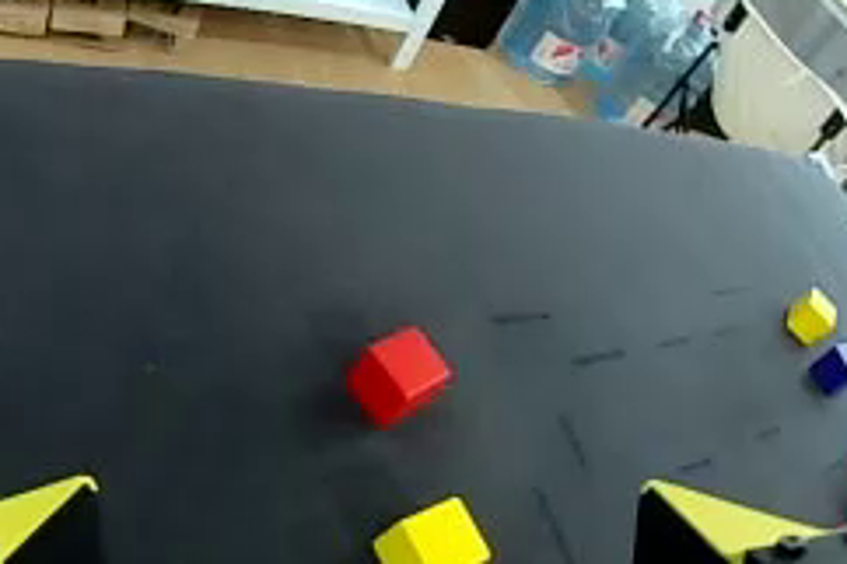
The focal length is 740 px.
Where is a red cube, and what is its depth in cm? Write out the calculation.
Location: (397, 373)
Edges: (357, 401), (433, 351)
Apparent span = √((433 - 357)² + (401 - 351)²) = 91 px
True span ≈ 4.1 cm
Distance from the camera = focal length × true span / apparent span = 740 × 4.1 / 91 = 33.3 cm
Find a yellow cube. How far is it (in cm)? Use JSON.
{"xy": [428, 548], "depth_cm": 26.6}
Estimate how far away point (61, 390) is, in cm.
27.9
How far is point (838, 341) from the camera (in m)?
0.557
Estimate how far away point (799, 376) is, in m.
0.495
